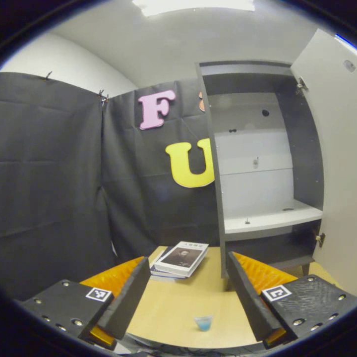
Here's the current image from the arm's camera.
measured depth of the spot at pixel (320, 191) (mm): 389
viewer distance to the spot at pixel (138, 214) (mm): 1055
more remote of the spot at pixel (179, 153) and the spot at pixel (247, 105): spot at pixel (179, 153)
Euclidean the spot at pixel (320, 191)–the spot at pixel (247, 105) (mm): 576
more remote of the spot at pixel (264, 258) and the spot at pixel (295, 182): spot at pixel (295, 182)
